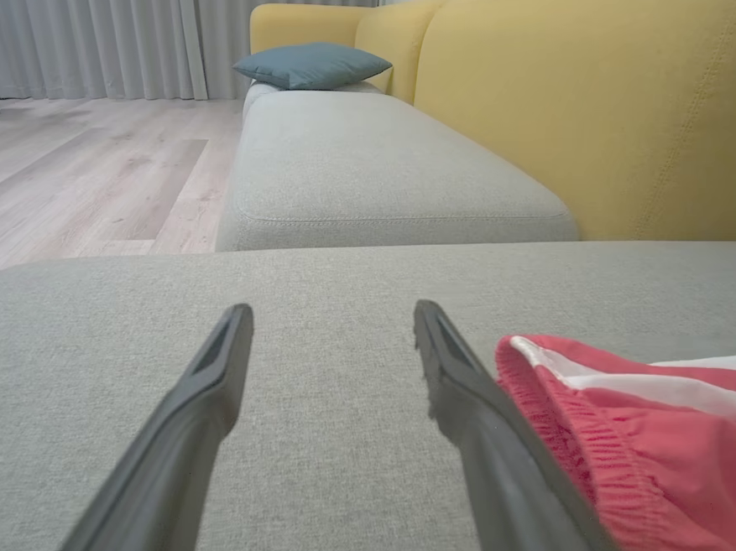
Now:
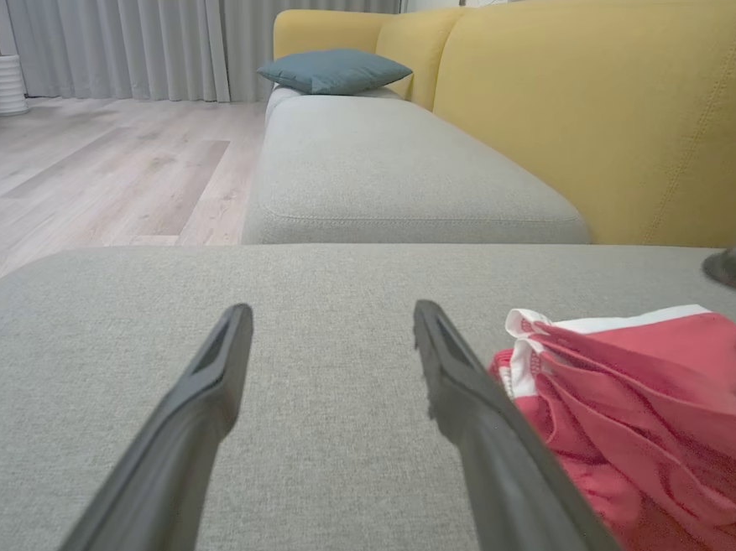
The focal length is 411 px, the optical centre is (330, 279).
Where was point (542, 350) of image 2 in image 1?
moved
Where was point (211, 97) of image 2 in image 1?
[188, 95]
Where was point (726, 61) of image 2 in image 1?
[717, 46]
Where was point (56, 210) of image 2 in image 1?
[25, 216]
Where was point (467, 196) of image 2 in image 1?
[452, 193]
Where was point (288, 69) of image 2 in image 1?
[264, 64]
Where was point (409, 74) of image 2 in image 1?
[389, 67]
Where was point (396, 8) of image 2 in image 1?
[374, 1]
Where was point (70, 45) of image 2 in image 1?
[40, 44]
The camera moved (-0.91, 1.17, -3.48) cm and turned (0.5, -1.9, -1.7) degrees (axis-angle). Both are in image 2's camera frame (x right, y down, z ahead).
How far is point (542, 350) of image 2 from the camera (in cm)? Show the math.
Match in image 1: it moved, so can't triangulate
Depth by eye ≈ 18.7 cm
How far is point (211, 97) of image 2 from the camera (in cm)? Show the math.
Match in image 1: (188, 95)
Lens distortion: small
With the camera's turn undone = (188, 95) rotated by (-0.5, 1.9, 1.7) degrees = (209, 97)
Disparity in x = 209 - 211 = -2 px, too small to triangulate
Depth by eye ≈ 344.2 cm
